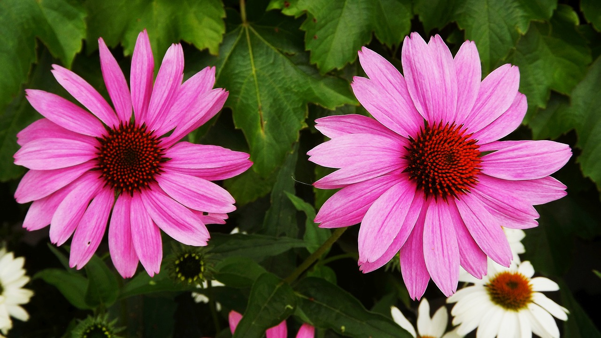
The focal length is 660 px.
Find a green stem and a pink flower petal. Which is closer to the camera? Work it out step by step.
Green stem: at (315, 255), depth ≈ 27.5 cm
Pink flower petal: at (442, 246), depth ≈ 24.3 cm
Depths: 24.3 < 27.5
Answer: pink flower petal
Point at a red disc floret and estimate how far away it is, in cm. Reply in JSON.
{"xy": [443, 160], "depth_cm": 25.7}
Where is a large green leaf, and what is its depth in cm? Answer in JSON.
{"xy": [269, 93], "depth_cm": 32.9}
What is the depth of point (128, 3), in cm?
31.7
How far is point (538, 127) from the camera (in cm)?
36.0
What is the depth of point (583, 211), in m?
0.41
